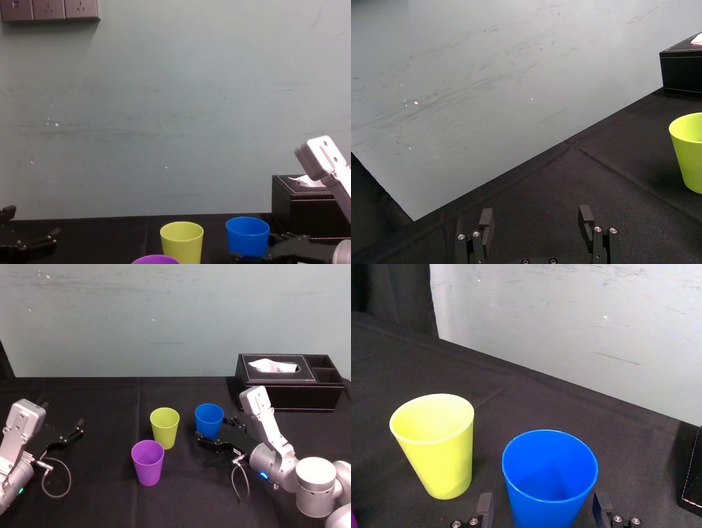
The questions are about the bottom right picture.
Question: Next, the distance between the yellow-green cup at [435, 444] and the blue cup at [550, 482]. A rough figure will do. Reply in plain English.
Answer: Looks like 0.10 m.

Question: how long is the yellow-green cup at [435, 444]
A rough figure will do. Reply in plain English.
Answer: Probably 0.09 m.

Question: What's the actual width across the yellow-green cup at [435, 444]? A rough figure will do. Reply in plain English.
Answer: Around 0.06 m across.

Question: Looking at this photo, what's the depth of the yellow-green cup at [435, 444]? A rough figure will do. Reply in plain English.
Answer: Around 0.17 m.

